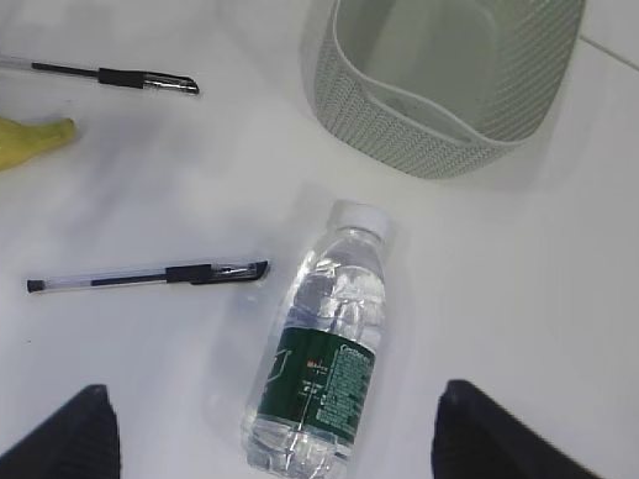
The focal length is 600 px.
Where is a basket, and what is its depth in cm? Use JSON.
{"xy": [434, 87], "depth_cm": 48.4}
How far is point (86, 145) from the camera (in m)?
0.409
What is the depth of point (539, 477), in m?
0.083
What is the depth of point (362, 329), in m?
0.360
